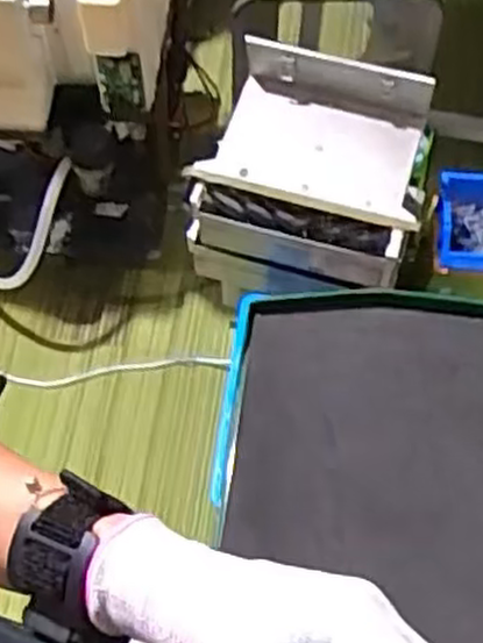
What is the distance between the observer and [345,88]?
125.7 centimetres

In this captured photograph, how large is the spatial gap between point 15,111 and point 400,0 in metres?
0.678

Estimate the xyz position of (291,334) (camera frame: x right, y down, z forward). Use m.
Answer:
(0.032, 0.009, 0.543)

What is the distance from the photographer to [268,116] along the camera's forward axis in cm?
128.1

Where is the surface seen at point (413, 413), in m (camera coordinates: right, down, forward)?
(0.103, 0.055, 0.514)

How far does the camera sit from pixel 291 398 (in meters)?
0.523

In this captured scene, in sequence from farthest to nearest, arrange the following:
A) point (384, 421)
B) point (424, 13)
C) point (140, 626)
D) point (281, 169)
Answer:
point (424, 13)
point (281, 169)
point (384, 421)
point (140, 626)

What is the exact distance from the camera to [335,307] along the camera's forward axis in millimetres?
558

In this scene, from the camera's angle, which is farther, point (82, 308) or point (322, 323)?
point (82, 308)

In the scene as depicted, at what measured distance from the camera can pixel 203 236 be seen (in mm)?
1276

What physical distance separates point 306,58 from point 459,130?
1.807 ft

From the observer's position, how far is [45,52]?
124.0 centimetres

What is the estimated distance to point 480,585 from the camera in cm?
46.9

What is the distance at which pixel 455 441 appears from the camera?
1.654 feet

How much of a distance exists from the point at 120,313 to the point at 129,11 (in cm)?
54.9

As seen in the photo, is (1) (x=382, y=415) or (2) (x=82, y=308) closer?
(1) (x=382, y=415)

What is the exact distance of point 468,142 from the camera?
1682 mm

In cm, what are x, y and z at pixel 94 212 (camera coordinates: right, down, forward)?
(-25.2, -18.5, 152.9)

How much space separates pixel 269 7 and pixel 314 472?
120.1 cm

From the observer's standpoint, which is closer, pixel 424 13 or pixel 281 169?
pixel 281 169

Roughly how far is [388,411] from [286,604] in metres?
0.241

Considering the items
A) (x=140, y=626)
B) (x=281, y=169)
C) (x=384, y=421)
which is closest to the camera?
(x=140, y=626)

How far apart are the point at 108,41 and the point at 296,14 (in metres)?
0.473
